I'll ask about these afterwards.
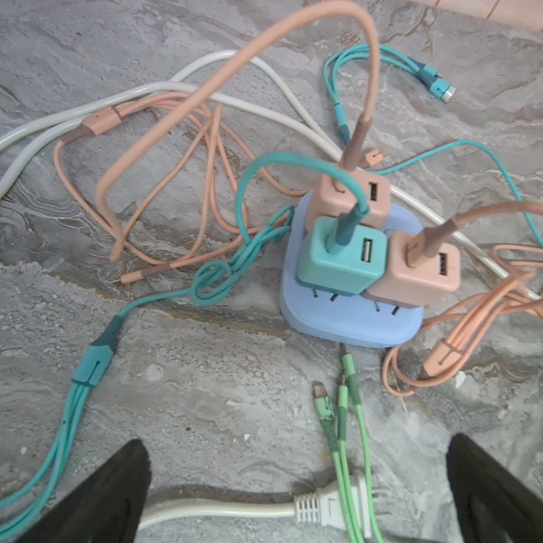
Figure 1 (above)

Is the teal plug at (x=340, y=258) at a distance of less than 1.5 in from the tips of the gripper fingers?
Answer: No.
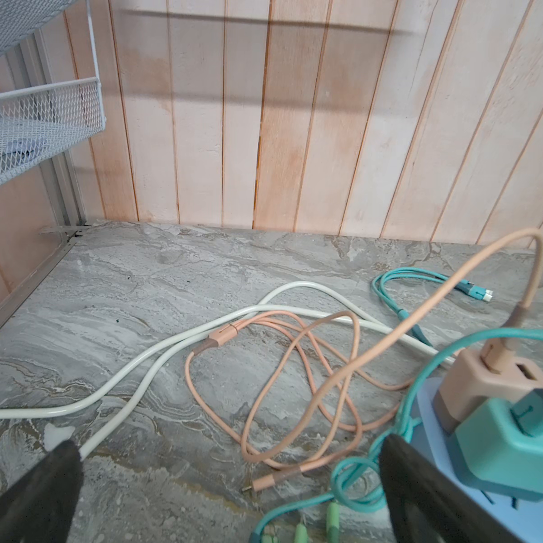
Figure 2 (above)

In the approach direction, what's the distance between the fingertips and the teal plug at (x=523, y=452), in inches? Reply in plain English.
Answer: The approach-axis offset between the TCP and the teal plug at (x=523, y=452) is 1.1 in.
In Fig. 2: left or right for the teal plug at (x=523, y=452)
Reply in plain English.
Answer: With respect to the fingers, the teal plug at (x=523, y=452) is located on the right.
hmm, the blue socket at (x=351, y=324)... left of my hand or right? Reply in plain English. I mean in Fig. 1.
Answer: Measured against the claw, the blue socket at (x=351, y=324) lies right.
